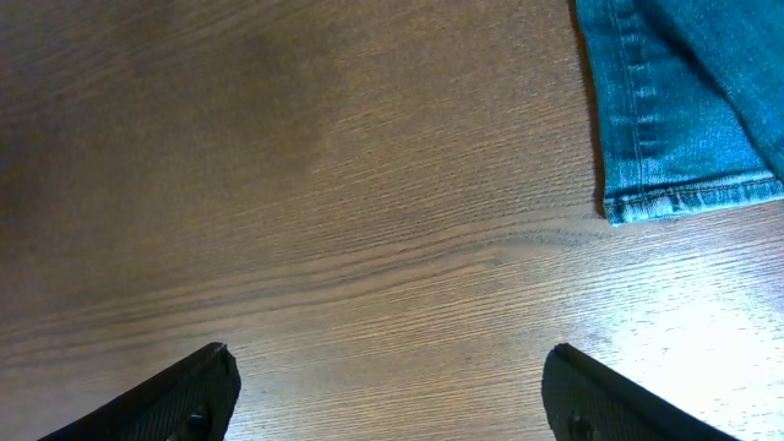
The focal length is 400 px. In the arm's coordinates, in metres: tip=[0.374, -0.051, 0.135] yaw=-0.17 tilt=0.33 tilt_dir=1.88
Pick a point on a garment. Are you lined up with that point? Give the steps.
Garment: at (687, 54)
Spot straight below the gripper: (427, 246)
Offset right in the image ≈ 0.124 m
Offset up in the image ≈ 0.100 m
Image right, in the arm's axes = (cos(yaw), sin(yaw)) = (cos(-0.17), sin(-0.17)) = (0.986, -0.169)
Image up, in the arm's axes = (-sin(yaw), cos(yaw)) = (0.169, 0.986)
Move = offset right × image right + offset up × image up = 0.124 × (0.986, -0.169) + 0.100 × (0.169, 0.986) = (0.139, 0.078) m
Goal = tip + move = (0.374, -0.051) + (0.139, 0.078) = (0.513, 0.027) m
Length of the move = √(0.139² + 0.078²) = 0.159 m
Lined up (within 0.02 m)? 0.159 ≥ 0.02, so no
